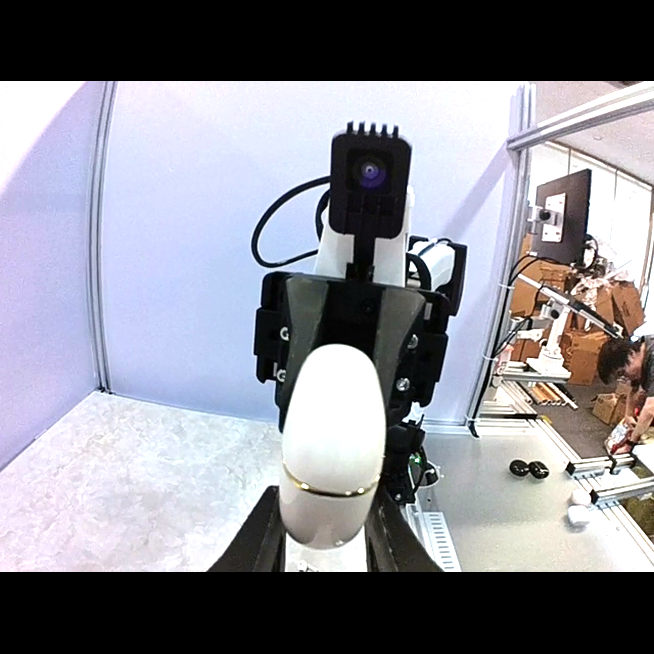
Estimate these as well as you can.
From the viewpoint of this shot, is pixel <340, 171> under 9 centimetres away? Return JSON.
{"estimate": false}

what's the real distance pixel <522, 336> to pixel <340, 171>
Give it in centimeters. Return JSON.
{"estimate_cm": 130.2}

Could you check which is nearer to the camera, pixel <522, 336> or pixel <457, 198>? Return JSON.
{"estimate": "pixel <457, 198>"}

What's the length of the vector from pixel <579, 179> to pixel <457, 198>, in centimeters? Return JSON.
{"estimate_cm": 28.9}

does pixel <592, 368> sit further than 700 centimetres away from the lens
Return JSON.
{"estimate": false}

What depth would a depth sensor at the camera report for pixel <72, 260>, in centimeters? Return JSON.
{"estimate_cm": 68.5}

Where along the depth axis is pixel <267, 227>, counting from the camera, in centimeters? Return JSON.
{"estimate_cm": 74.8}

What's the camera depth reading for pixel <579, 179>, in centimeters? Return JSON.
{"estimate_cm": 55.9}

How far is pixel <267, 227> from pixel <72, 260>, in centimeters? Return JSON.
{"estimate_cm": 49.4}

